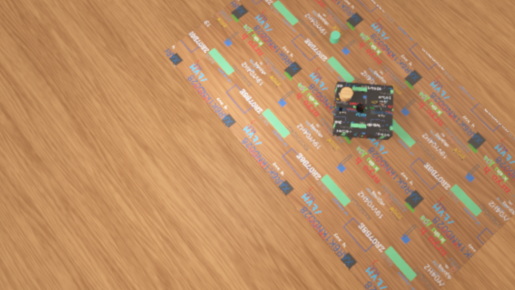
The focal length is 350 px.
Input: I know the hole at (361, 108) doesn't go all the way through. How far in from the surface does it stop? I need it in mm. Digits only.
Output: 44
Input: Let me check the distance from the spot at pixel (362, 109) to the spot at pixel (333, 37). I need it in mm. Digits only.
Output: 269
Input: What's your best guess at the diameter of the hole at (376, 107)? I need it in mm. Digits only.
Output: 35
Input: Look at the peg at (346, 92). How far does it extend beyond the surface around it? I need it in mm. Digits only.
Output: 26
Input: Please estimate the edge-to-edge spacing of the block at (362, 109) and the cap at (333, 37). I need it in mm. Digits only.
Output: 163
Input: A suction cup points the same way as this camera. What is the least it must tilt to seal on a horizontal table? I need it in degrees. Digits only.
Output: 14
